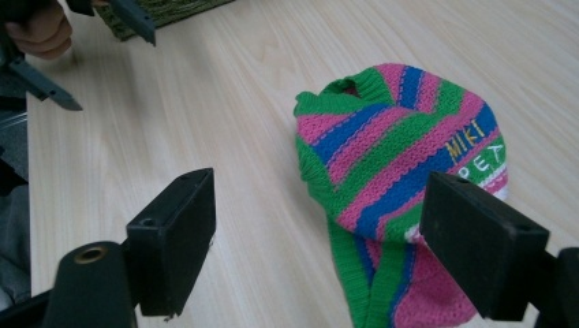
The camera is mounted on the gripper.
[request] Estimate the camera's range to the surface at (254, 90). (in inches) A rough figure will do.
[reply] About 11 inches
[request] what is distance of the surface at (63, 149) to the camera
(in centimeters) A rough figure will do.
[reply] About 28 centimeters
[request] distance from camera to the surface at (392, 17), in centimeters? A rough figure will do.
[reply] About 30 centimeters
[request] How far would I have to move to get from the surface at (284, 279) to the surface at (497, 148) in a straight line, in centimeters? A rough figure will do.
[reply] About 17 centimeters
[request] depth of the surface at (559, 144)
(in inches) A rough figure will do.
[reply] About 9 inches
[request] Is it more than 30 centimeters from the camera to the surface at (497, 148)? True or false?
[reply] False
